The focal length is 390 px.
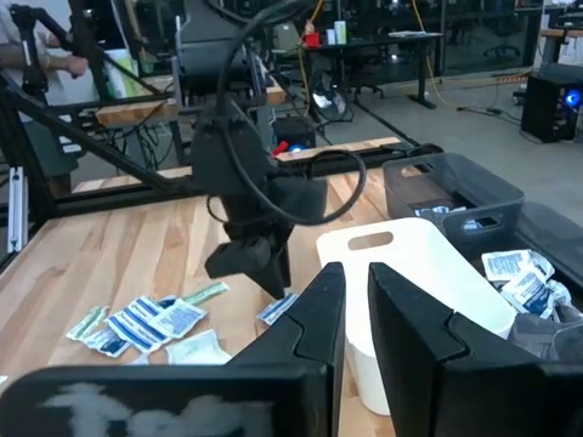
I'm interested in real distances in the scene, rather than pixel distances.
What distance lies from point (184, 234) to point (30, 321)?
0.763ft

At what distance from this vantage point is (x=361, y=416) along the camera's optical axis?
32.8 cm

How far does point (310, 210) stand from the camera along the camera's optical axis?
39.9 cm

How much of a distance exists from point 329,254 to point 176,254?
275mm

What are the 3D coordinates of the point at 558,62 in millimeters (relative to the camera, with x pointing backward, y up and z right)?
(-2990, 1272, 2170)

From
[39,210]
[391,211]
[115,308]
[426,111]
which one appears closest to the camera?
[115,308]

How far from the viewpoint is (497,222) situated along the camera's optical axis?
469 millimetres

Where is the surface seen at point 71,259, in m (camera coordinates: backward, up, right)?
(-0.634, -0.063, -0.336)

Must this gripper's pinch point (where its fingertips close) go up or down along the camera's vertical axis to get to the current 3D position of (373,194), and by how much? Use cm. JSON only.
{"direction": "up", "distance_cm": 6.2}

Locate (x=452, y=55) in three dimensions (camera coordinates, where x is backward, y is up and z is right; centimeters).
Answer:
(-425.2, 183.5, 181.0)

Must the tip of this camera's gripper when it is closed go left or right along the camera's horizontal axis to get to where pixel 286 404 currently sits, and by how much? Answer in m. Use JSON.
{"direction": "left", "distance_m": 0.021}

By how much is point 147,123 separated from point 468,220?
5.253 feet

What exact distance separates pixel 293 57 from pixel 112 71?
7.832 feet

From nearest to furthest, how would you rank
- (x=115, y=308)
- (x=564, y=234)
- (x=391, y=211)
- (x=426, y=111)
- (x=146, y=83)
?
(x=564, y=234) < (x=115, y=308) < (x=391, y=211) < (x=146, y=83) < (x=426, y=111)

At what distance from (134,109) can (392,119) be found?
2.785 metres

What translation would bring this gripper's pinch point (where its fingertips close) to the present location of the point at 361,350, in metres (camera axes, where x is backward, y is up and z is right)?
(-0.194, -0.084, 0.034)

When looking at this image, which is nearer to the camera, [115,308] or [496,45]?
[115,308]

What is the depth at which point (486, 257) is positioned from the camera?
42.5cm

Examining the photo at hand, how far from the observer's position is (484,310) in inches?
12.63

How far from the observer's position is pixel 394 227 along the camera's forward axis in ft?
1.502

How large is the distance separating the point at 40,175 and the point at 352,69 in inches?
153.58

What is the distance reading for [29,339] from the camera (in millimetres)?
478

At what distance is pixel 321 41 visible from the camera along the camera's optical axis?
372.7 centimetres

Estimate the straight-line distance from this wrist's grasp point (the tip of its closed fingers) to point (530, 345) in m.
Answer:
0.264

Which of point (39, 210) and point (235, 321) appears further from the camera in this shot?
point (39, 210)

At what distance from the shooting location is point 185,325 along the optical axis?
0.459m

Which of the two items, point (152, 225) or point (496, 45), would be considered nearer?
point (152, 225)
